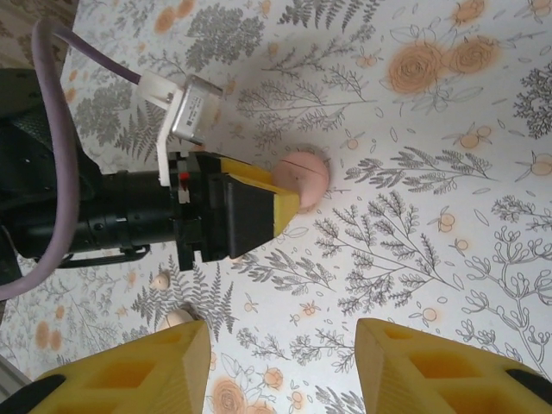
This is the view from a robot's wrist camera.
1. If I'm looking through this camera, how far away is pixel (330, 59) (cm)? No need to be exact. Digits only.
32
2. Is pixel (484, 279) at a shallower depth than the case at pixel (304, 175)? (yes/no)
yes
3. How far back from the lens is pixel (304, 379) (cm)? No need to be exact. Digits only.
28
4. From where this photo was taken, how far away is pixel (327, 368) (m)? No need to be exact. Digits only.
0.27
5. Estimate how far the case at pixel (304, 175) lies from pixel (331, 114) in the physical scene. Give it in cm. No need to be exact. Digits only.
7
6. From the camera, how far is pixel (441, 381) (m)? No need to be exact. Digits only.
0.06
